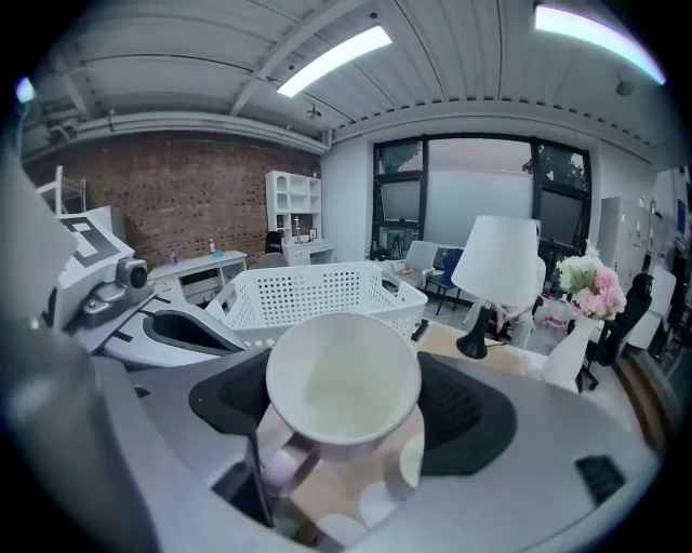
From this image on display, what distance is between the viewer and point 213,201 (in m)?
1.820

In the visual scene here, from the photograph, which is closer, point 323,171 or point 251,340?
point 251,340

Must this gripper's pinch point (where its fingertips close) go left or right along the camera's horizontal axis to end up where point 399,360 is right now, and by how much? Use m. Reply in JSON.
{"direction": "right", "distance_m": 0.035}

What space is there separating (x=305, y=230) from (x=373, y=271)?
2902 mm

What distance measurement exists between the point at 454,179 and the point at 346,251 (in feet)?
7.321

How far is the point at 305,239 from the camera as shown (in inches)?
116.18

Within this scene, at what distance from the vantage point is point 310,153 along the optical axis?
282.8cm

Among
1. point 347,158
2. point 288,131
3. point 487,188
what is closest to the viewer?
point 487,188

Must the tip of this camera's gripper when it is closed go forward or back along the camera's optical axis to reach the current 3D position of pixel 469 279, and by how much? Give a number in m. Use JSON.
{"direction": "forward", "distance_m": 0.203}

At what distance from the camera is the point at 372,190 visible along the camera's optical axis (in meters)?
2.777

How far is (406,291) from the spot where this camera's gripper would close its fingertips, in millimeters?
233

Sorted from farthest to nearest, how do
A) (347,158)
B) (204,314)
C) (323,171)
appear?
(323,171) → (347,158) → (204,314)

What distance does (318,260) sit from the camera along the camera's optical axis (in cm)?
324.4

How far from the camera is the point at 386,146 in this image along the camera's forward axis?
2.475m

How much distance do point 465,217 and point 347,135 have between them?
2.434 metres

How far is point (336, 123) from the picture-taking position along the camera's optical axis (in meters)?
2.331

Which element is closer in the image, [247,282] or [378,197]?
[247,282]

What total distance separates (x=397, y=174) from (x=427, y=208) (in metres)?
0.806

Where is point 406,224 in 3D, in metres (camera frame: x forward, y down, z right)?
(2.708, -0.880, 1.047)

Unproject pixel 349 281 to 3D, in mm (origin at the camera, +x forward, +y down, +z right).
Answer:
(466, 20, 10)

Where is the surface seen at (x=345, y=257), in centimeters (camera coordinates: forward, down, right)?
(323.2, -33.2, -1.3)

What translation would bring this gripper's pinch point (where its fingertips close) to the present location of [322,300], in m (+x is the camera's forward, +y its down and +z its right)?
(0.349, 0.022, -0.059)

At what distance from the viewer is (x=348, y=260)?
3213 millimetres

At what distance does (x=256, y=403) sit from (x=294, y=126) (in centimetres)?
366.4

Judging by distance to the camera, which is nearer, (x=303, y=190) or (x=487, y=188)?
(x=487, y=188)

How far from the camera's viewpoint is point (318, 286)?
1.450 feet

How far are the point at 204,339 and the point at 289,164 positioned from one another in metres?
3.329
